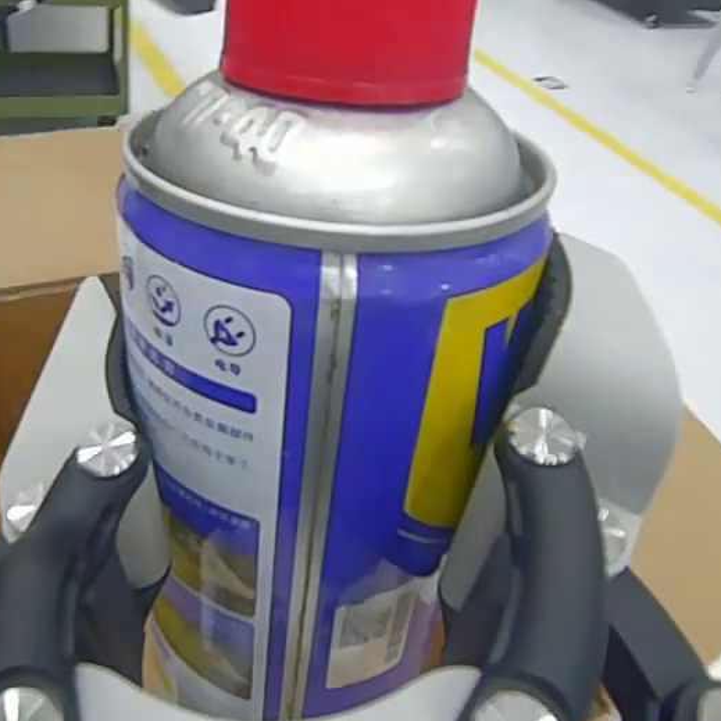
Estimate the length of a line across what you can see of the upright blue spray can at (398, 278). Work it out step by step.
True size: about 6.5 cm
Opposite edges: (120, 282), (569, 276)
Apparent size = sqrt((569 - 120)^2 + (282 - 276)^2) = 449 px
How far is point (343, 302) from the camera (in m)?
0.078
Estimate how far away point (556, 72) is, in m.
2.972
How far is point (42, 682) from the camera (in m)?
0.060
